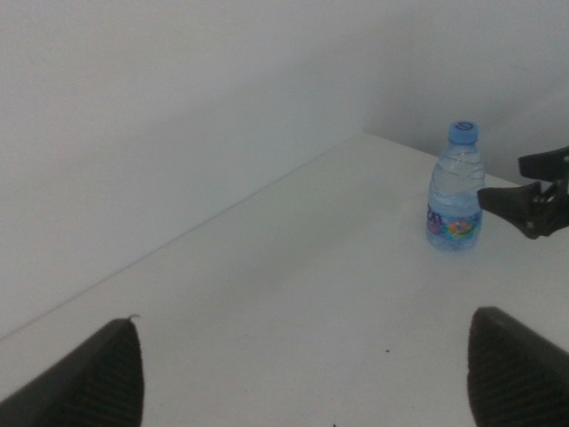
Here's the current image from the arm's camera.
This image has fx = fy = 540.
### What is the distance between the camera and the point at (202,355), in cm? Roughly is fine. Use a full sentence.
Measured from the camera, the point at (202,355) is 58 cm away.

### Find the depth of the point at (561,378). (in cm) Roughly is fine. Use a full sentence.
Seen from the camera, the point at (561,378) lies at a depth of 8 cm.

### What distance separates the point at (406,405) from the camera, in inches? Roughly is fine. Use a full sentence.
Seen from the camera, the point at (406,405) lies at a depth of 20 in.

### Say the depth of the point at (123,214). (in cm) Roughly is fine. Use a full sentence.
From the lens, the point at (123,214) is about 68 cm away.

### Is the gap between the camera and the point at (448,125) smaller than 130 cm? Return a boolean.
True

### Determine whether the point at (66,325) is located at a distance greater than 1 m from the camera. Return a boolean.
False

